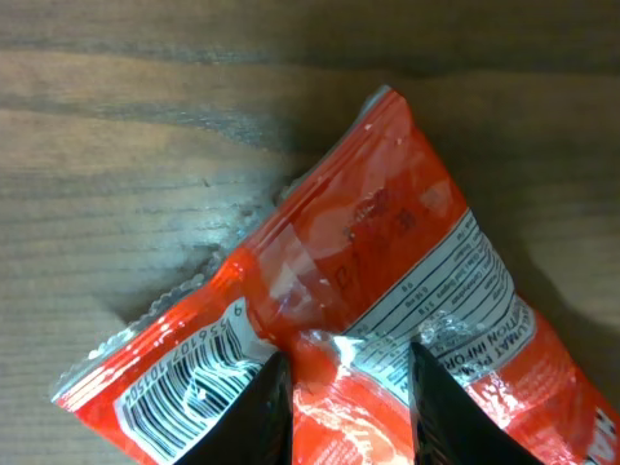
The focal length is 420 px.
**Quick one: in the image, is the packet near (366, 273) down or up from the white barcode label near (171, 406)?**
up

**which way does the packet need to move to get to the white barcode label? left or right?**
left

